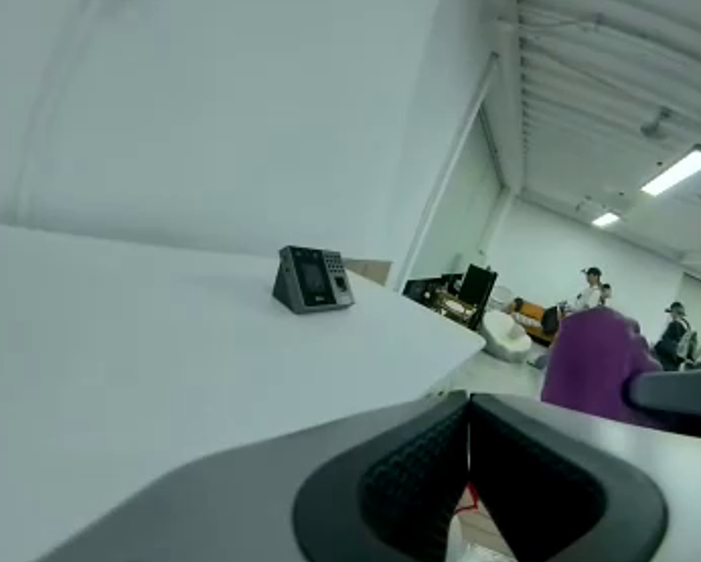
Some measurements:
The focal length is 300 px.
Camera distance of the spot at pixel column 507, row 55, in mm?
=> I'd say 1717 mm.
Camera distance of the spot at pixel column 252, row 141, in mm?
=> I'd say 849 mm.
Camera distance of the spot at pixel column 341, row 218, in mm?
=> I'd say 1365 mm.
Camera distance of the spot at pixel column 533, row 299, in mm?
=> I'd say 4020 mm.
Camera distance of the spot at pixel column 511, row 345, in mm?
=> I'd say 4171 mm.
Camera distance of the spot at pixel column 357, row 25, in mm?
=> I'd say 869 mm.
